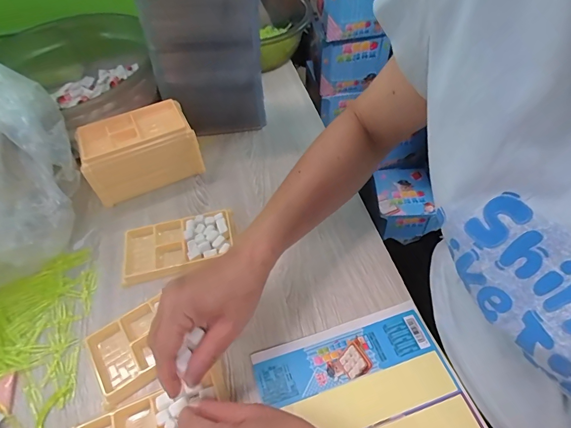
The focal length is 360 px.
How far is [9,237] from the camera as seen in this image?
0.37m

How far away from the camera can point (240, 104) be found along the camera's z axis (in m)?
0.53

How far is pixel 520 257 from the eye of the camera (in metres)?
0.23

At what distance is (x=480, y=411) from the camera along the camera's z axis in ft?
1.03

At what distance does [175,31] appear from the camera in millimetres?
442

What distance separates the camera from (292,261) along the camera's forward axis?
0.42 meters

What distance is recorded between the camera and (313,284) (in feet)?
1.31

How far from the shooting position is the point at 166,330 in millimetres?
281

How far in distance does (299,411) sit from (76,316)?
0.26 m

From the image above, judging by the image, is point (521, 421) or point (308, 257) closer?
point (521, 421)

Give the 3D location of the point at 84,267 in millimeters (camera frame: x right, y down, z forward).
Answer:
(-242, 65, 432)

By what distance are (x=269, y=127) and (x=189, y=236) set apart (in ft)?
0.77

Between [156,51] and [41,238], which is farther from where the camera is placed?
[156,51]

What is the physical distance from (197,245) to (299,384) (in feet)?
0.63

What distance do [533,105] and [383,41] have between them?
2.091ft

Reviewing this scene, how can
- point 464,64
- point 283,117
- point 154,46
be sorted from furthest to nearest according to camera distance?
point 283,117 > point 154,46 > point 464,64

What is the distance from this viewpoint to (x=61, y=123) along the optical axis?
0.43m

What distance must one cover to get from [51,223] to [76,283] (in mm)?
75

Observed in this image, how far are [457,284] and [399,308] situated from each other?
0.201 feet

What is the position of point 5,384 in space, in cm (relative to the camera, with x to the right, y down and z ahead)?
(-27.0, 16.5, 34.8)

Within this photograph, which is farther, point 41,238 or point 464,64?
point 41,238

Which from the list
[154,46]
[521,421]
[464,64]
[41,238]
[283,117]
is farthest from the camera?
[283,117]

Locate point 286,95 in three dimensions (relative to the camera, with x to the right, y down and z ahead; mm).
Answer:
(2, -207, 629)
